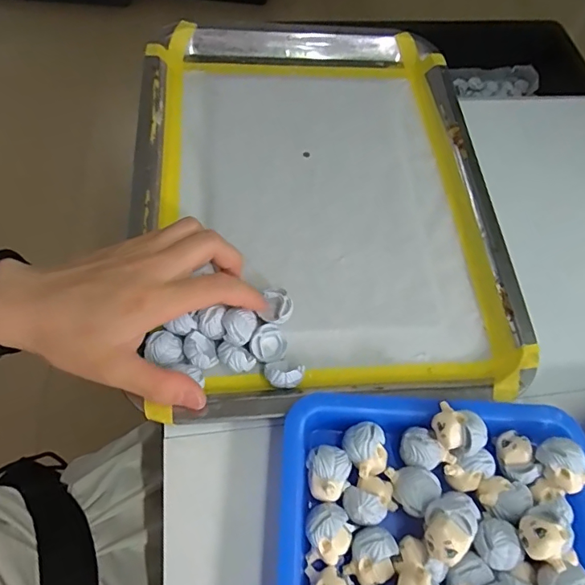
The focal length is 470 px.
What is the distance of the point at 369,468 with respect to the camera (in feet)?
0.85

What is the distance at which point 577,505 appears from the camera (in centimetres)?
26.0

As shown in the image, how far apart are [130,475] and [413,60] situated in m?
0.43

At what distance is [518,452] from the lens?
0.866 ft

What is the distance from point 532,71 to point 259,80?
20.60 inches

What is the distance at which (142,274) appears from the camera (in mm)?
266

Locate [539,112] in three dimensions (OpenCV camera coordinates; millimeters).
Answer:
(228, -166, 428)

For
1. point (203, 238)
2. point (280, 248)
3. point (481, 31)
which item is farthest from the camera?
point (481, 31)

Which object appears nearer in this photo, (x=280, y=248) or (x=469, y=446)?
(x=469, y=446)

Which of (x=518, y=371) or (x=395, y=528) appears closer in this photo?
(x=395, y=528)

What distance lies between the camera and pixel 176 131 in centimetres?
38.5

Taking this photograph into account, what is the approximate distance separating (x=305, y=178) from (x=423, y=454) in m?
0.22

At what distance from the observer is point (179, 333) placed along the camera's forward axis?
290 mm

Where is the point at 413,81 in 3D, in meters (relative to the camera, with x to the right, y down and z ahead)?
(0.112, -0.196, 0.433)

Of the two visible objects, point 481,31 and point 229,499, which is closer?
point 229,499

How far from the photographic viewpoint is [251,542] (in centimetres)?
25.4

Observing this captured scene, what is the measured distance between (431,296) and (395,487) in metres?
0.14

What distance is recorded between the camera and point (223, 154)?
375 mm

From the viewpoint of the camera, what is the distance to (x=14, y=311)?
25.3 cm

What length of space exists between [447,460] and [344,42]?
37.5 centimetres

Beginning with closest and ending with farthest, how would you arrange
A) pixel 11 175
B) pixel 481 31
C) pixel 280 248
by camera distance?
pixel 280 248 → pixel 481 31 → pixel 11 175

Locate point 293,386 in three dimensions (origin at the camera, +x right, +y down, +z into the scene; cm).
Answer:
(0.1, 5.6, 28.3)

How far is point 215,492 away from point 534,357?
214 mm
